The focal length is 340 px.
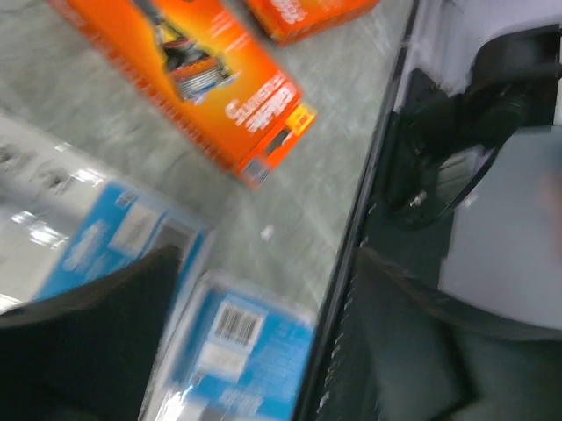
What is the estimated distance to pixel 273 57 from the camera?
327 millimetres

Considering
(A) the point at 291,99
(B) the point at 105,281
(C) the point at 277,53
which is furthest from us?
(C) the point at 277,53

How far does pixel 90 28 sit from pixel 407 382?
27.4 centimetres

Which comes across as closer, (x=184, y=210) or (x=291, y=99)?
(x=184, y=210)

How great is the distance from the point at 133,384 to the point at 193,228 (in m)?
0.143

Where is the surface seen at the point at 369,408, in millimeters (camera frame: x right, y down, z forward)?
(78, 171, 297)

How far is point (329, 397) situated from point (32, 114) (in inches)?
11.79

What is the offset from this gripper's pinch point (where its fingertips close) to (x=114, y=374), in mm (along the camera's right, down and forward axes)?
(-38, 25, -59)

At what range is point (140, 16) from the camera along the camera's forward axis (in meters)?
0.242

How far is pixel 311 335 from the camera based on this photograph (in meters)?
0.260

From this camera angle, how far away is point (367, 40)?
1.332 feet

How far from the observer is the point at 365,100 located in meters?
0.382

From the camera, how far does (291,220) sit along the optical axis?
29.9 cm

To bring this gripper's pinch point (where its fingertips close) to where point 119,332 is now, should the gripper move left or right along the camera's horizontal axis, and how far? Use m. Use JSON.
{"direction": "left", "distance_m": 0.037}

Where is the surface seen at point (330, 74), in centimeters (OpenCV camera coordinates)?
(5.4, -14.6, 36.2)

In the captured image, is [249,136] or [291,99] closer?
[249,136]

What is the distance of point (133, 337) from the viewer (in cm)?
10.0

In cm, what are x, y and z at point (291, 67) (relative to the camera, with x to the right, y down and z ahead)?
(1.2, -14.2, 33.6)

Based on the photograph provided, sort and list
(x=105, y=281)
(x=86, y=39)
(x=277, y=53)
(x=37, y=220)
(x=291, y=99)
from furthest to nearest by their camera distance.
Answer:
(x=277, y=53) > (x=291, y=99) > (x=86, y=39) > (x=37, y=220) > (x=105, y=281)

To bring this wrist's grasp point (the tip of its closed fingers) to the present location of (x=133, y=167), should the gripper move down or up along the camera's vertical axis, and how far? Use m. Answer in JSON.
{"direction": "up", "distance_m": 0.049}

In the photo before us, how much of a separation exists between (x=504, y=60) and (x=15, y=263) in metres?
0.388

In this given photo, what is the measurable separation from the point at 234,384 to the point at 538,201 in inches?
21.75

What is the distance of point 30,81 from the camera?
0.720ft

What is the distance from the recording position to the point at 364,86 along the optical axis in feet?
1.266

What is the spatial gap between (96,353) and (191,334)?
0.521ft

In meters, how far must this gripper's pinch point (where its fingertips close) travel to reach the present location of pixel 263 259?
0.131
